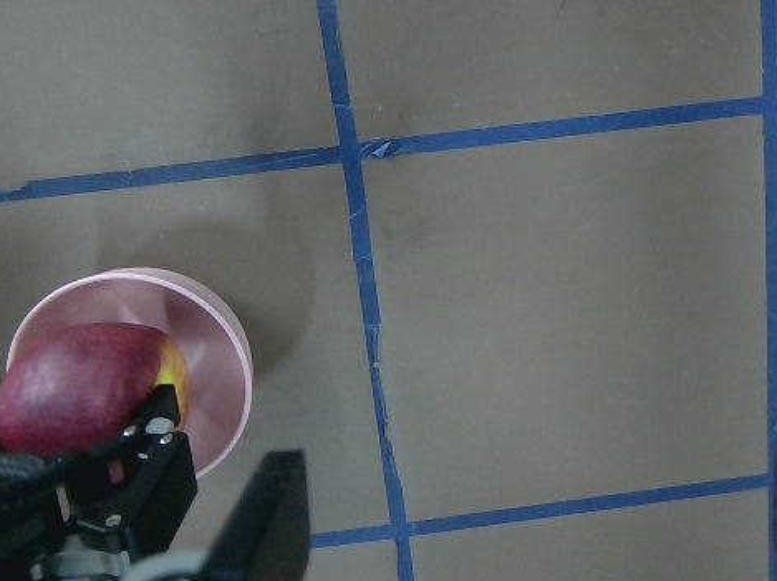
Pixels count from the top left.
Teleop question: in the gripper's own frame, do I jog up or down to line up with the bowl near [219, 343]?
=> Move down.
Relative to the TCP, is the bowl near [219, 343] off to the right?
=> no
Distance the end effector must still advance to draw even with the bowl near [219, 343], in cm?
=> 25.4 centimeters along the approach axis.
